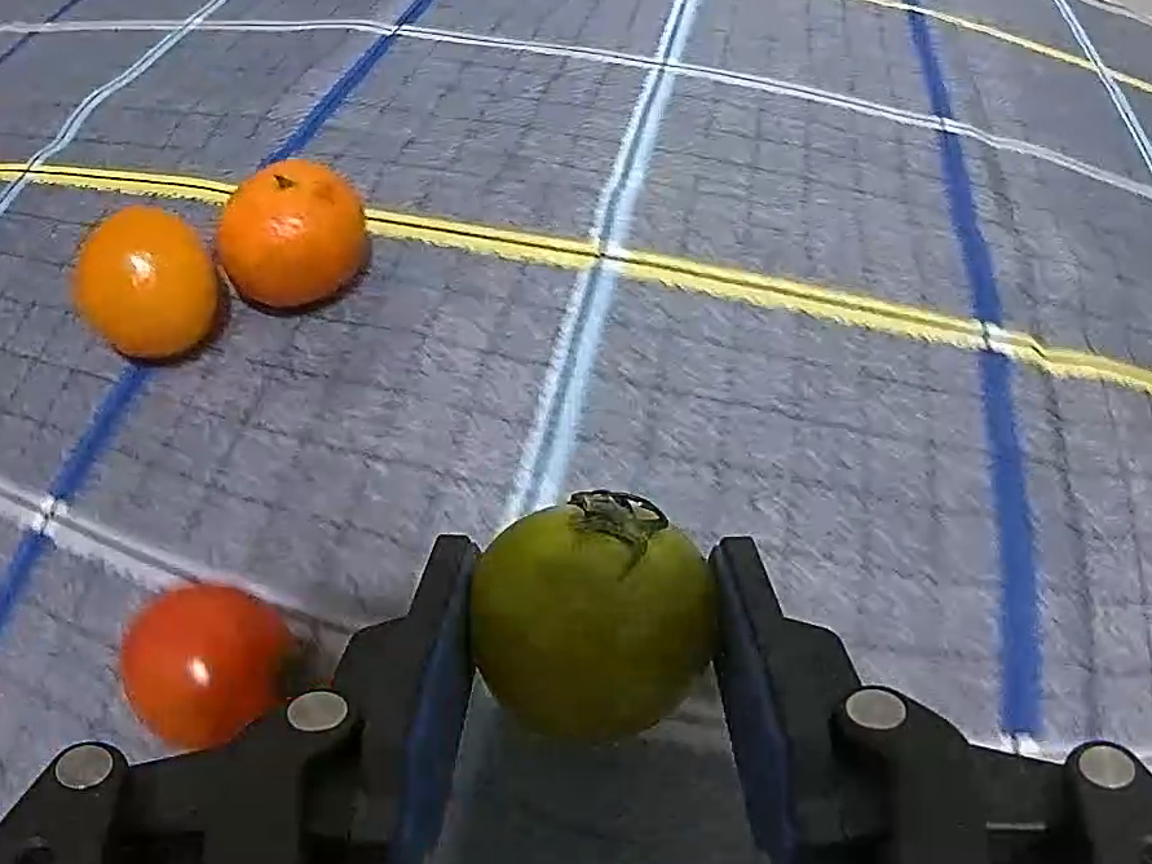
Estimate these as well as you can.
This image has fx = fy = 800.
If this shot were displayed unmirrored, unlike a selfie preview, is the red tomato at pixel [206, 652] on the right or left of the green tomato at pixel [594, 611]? left
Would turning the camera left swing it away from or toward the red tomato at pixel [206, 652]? toward
